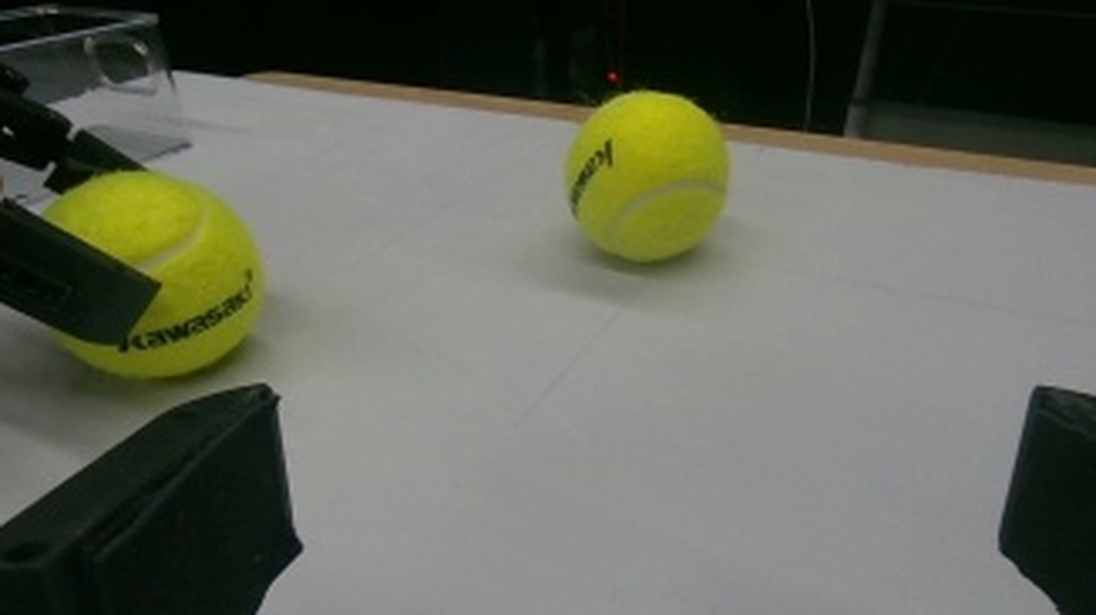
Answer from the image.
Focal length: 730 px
Give your best guess for how wide the tennis ball near (647, 162) is.
(A) 12.2 cm
(B) 6.1 cm
(C) 3.0 cm
(D) 1.5 cm
(B)

